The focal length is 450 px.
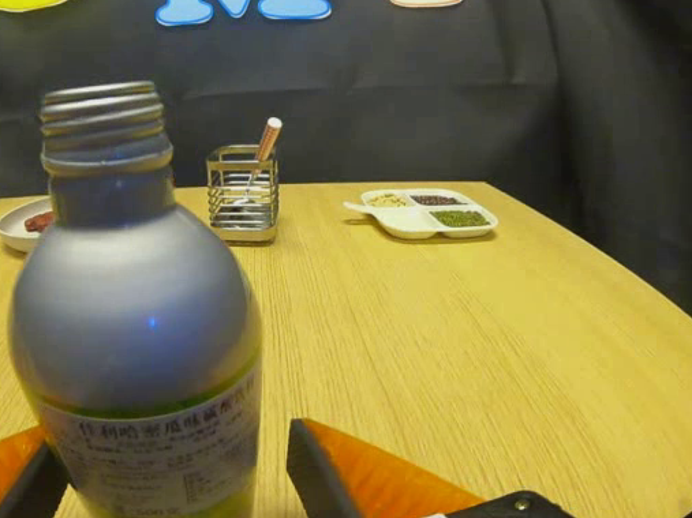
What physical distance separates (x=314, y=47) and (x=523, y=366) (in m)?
0.671

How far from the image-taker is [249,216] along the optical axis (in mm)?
454

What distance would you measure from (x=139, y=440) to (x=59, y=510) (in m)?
0.120

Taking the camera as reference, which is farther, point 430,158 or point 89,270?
point 430,158

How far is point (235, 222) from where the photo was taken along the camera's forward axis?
444 mm

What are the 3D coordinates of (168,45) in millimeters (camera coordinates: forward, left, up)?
(665, 282, 441)

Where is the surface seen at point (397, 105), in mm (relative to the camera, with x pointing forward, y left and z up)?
(756, -109, 304)

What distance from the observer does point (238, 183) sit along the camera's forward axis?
0.454m

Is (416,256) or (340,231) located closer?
(416,256)

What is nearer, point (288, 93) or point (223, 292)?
point (223, 292)

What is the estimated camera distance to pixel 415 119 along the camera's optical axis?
30.22 inches

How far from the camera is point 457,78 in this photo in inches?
29.36

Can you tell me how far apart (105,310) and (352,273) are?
1.072 feet

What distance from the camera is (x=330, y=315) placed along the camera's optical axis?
328 millimetres

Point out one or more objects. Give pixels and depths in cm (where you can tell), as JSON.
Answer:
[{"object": "wire holder", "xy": [243, 191]}, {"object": "wooden table", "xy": [475, 360], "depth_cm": 28.0}, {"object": "small plate", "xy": [15, 221], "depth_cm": 45.0}, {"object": "divided white dish", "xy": [425, 216], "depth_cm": 51.8}, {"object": "uncapped bottle", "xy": [135, 333], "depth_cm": 7.5}]

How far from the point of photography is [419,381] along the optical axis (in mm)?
257

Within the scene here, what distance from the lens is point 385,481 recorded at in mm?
107

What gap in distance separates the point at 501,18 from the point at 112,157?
885 millimetres
